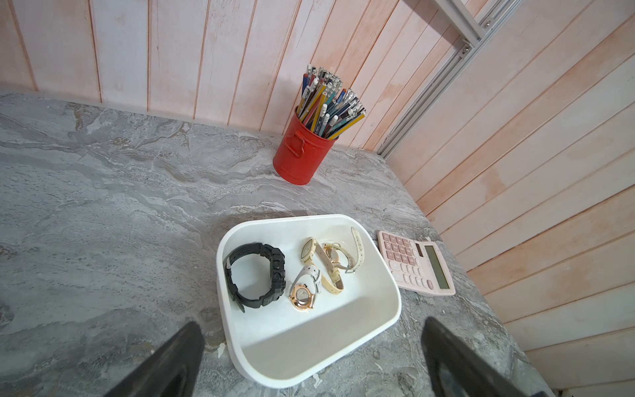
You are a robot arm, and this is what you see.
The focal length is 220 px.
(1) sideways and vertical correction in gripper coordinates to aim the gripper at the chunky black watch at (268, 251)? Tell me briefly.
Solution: Go 5.8 cm left and 9.7 cm down.
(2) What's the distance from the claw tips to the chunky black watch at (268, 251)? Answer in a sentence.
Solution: The gap from the gripper tips to the chunky black watch at (268, 251) is around 20.5 cm.
